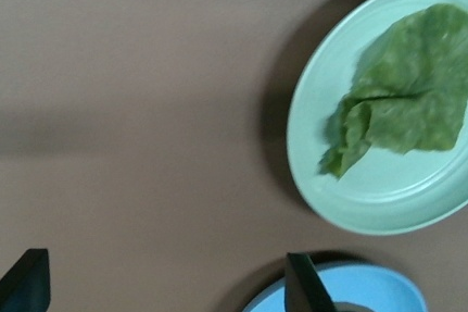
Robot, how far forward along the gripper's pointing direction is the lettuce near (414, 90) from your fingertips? 14.8 cm
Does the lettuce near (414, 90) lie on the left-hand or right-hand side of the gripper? right
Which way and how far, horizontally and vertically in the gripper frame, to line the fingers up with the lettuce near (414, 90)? right by 17.0 cm, then up by 6.8 cm
